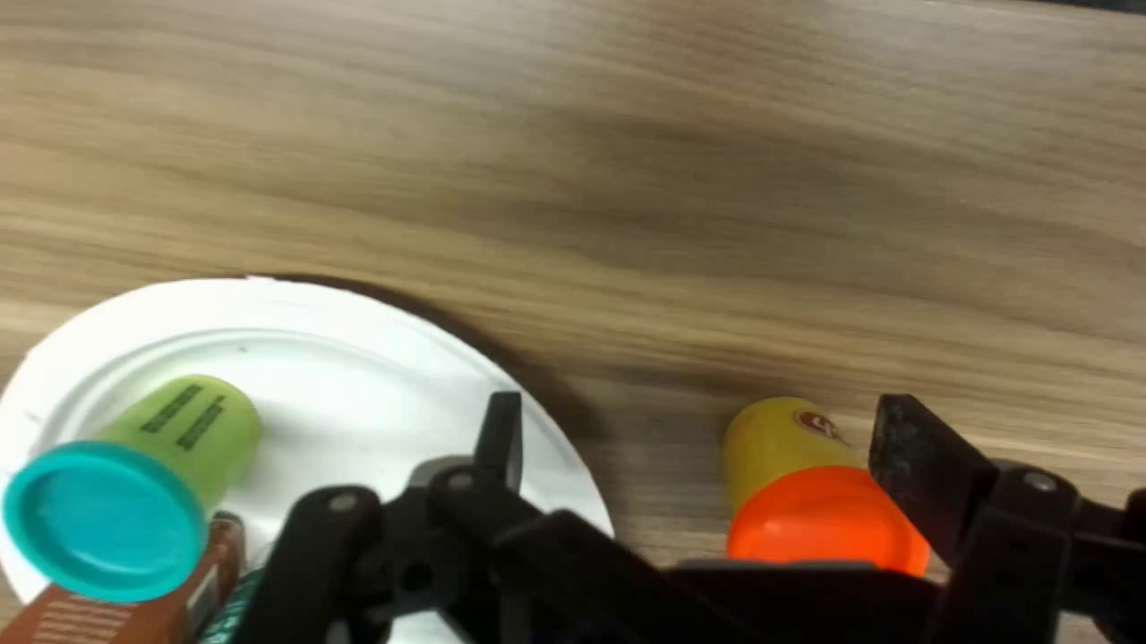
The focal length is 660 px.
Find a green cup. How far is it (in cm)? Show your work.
Position in the image: (113, 499)
Endpoints: (106, 426), (190, 572)
Size in the image = sqrt((190 - 106)^2 + (572 - 426)^2) = 168 px
True size ≈ 4.7 cm
Depth = focal length * true size / size in the image = 660 * 4.7 / 168 = 18.5 cm
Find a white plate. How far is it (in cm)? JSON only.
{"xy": [368, 387], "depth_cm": 21.7}
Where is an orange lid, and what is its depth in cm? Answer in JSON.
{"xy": [821, 515], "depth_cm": 16.6}
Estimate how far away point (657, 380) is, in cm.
21.5
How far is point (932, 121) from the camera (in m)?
0.179
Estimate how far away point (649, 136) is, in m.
0.184
